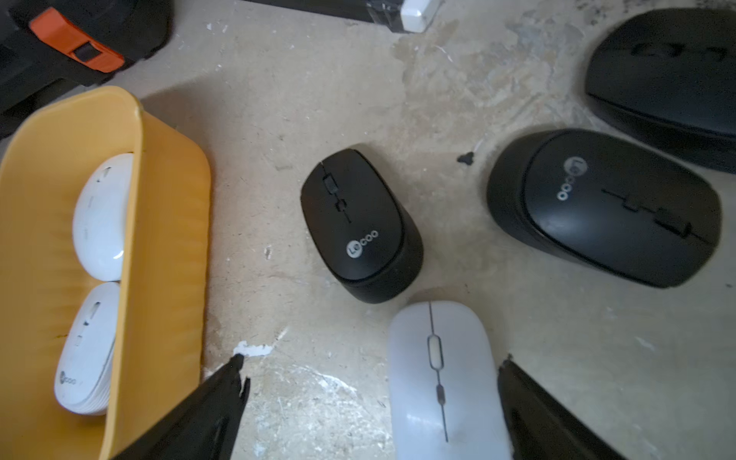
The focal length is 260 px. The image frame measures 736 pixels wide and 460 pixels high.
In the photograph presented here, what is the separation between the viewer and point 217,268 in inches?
8.40

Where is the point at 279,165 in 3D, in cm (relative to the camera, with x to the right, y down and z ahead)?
(-7.0, -4.8, 20.8)

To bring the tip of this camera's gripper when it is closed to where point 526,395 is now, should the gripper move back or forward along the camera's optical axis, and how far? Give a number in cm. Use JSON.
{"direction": "back", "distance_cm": 1.7}

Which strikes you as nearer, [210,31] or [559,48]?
[559,48]

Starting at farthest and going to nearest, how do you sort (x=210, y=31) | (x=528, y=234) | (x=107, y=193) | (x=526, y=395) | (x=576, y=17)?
(x=210, y=31)
(x=107, y=193)
(x=576, y=17)
(x=528, y=234)
(x=526, y=395)

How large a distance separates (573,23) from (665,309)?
15.9cm

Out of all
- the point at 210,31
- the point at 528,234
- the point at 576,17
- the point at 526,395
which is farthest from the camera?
the point at 210,31

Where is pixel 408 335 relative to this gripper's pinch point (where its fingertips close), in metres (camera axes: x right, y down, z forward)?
(0.024, 0.005, 0.050)

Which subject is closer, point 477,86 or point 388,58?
point 477,86

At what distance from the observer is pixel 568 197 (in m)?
0.122

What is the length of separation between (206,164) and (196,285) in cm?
9.3

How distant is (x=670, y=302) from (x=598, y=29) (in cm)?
14.8

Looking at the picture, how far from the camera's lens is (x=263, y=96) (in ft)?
0.730

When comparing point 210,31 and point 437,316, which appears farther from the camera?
point 210,31

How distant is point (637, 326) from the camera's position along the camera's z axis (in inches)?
5.15

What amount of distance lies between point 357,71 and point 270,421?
0.814 feet

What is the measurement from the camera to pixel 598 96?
13.5 cm

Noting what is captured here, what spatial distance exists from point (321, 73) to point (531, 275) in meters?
0.202

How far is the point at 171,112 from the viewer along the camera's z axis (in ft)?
0.836

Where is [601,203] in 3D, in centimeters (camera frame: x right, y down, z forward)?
(10.9, -1.1, 11.9)

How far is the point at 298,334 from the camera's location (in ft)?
0.605

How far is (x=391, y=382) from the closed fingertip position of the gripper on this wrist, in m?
0.058

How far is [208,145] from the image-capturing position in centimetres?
23.4

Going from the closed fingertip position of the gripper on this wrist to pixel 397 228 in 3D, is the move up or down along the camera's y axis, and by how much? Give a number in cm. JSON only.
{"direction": "up", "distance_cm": 5.1}

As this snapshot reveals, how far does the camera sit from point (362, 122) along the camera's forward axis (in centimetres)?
19.1

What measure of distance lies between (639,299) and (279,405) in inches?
8.79

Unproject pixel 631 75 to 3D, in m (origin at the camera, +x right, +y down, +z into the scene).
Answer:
(0.133, -0.071, 0.128)
